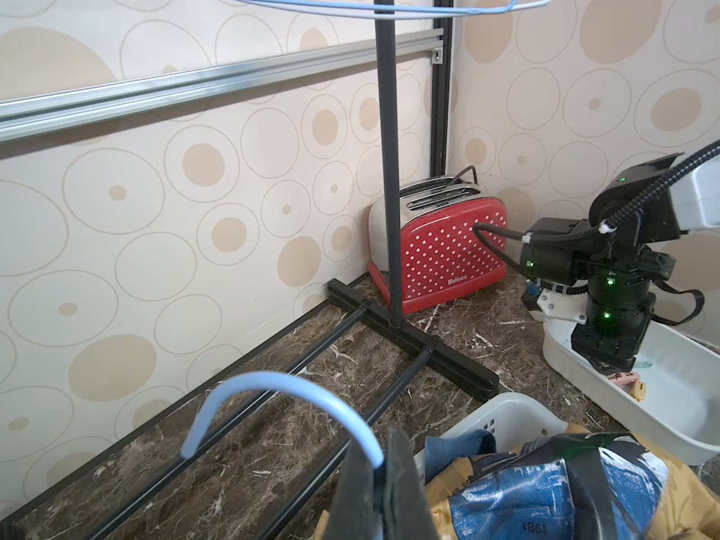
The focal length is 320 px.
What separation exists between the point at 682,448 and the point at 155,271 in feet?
2.395

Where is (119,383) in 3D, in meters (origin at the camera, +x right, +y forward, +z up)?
(-0.371, 0.515, -0.165)

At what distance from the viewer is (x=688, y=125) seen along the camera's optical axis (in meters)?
0.463

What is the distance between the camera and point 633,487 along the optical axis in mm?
217

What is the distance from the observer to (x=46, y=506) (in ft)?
1.489

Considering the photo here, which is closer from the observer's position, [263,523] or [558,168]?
[263,523]

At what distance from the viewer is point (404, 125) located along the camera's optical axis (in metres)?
0.725

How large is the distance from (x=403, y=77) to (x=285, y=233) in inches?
15.92

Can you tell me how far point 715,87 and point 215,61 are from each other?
2.330 ft

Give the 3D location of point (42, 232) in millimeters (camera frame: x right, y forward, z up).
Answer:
(-374, 396, 41)

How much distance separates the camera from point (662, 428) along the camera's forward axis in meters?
0.360

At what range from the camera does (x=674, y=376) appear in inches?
18.11

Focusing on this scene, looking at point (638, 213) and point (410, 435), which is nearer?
point (638, 213)

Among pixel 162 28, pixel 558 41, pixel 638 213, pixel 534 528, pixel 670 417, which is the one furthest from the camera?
pixel 558 41

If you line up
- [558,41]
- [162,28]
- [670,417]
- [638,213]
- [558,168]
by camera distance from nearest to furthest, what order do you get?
1. [638,213]
2. [162,28]
3. [670,417]
4. [558,41]
5. [558,168]

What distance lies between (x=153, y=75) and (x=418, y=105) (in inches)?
20.79

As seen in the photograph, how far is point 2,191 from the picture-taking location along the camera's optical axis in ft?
1.190

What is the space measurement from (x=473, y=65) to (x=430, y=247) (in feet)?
1.351

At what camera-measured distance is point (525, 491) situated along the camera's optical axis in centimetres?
22.8

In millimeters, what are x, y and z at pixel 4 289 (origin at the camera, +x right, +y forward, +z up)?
(-413, 393, -21)

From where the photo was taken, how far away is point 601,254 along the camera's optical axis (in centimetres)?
30.6

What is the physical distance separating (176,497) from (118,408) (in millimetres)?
180

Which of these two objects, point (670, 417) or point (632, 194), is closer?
point (632, 194)
